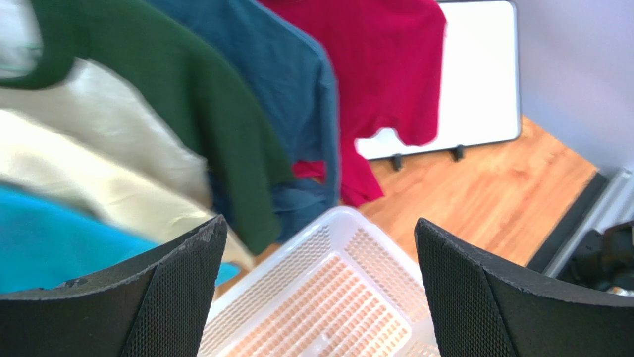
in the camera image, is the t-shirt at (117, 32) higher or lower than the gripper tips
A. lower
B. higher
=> B
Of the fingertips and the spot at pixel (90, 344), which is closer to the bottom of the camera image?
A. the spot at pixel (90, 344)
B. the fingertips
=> A
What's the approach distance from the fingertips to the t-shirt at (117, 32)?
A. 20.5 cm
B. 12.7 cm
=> B
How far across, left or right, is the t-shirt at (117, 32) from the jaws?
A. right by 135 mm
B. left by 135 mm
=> B
